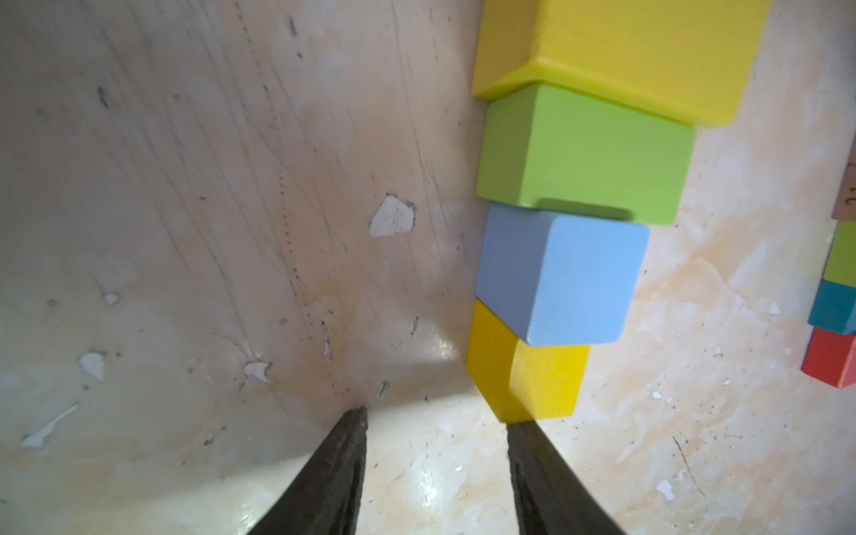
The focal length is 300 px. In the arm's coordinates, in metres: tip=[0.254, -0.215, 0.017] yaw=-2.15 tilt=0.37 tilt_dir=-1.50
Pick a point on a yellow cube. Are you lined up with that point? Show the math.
Yellow cube: pixel (527, 380)
Going straight down, the gripper lands at: (424, 408)
Offset right in the image ~ 0.021 m
Offset up in the image ~ 0.022 m
Image right, in the arm's axes = (cos(yaw), sin(yaw)) = (cos(-2.15), sin(-2.15)) = (-0.547, -0.837)
Image up, in the arm's axes = (-sin(yaw), cos(yaw)) = (0.837, -0.547)
Move = offset right * image right + offset up * image up = 0.021 * (-0.547, -0.837) + 0.022 * (0.837, -0.547) = (0.007, -0.030) m
Goal = tip + move = (0.254, -0.215) + (0.007, -0.030) = (0.261, -0.245) m
Length of the move = sqrt(0.007**2 + (-0.030)**2) = 0.031 m
Lined up (within 0.02 m)? 0.031 >= 0.02, so no
